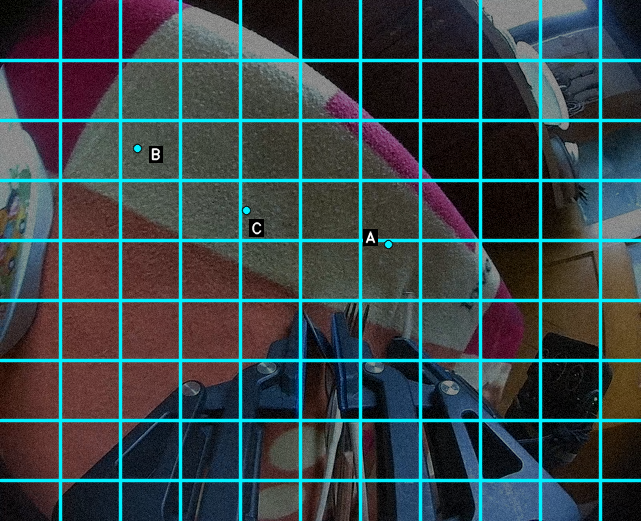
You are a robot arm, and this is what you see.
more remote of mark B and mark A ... mark A
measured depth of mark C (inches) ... 4.2
